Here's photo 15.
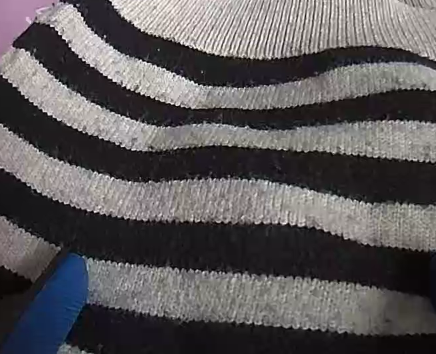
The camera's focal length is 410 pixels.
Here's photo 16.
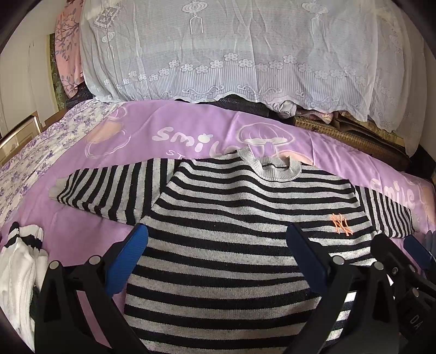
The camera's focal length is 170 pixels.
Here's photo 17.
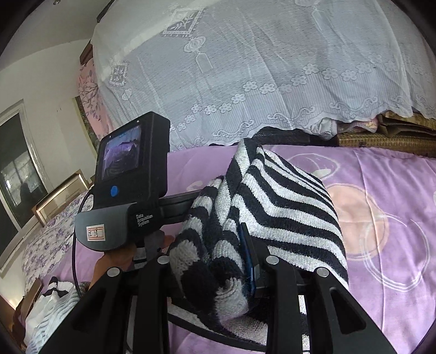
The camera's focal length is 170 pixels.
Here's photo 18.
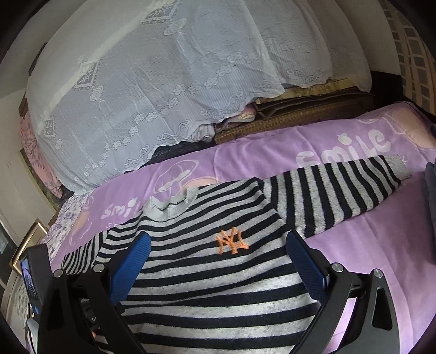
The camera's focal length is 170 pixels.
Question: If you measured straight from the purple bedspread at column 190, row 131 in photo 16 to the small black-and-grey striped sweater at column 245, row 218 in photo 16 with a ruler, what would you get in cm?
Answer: 29.3 centimeters.

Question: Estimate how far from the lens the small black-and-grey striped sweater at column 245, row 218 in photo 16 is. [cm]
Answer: 24.5 centimeters.

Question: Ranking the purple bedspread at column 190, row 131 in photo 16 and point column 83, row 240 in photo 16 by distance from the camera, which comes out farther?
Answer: The purple bedspread at column 190, row 131 in photo 16.

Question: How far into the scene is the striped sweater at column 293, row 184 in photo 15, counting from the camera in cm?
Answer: 11.7 centimeters.

